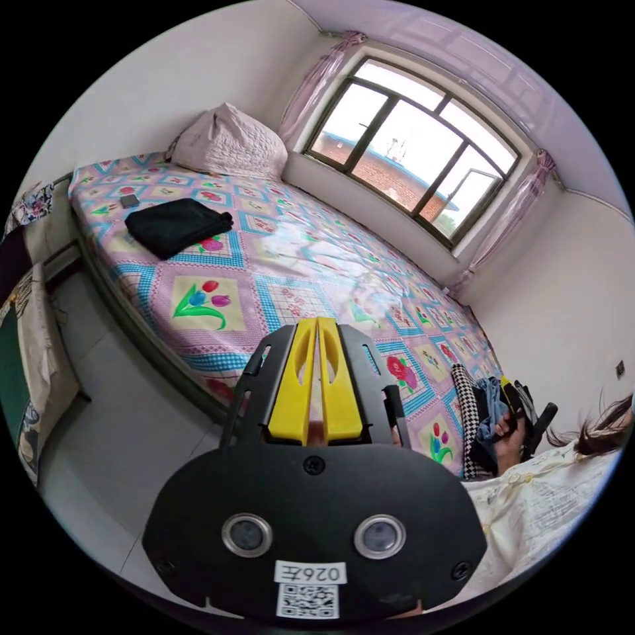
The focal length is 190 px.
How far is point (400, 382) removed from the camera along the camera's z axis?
520 mm

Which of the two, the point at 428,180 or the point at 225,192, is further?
the point at 428,180

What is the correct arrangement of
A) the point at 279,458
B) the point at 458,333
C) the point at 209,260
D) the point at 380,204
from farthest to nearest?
the point at 380,204 > the point at 458,333 > the point at 209,260 > the point at 279,458

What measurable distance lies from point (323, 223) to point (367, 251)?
364 millimetres

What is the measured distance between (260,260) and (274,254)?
90 mm

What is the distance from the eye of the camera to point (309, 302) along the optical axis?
56.9cm

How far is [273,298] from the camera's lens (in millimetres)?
508

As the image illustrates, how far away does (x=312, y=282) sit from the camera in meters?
0.648

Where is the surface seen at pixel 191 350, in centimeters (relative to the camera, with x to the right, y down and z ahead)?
(-25.8, 5.5, 31.9)

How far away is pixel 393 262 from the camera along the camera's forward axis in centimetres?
140.5

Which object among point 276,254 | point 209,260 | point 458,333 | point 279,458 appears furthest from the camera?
point 458,333

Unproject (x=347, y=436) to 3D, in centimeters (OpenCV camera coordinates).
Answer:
(1.0, 4.3, 6.2)

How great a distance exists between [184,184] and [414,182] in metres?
2.111

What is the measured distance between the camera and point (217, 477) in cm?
4.0

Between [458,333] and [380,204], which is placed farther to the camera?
[380,204]

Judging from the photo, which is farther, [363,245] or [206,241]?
[363,245]

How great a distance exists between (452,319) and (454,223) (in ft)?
4.135

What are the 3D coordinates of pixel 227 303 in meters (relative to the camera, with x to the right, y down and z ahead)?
(-0.226, -0.047, 0.422)

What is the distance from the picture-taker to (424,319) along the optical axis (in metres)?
0.946

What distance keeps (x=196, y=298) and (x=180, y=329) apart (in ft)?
0.303

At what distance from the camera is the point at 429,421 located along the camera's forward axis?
1.543 feet

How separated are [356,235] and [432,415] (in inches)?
54.10

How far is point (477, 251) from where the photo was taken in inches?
59.15
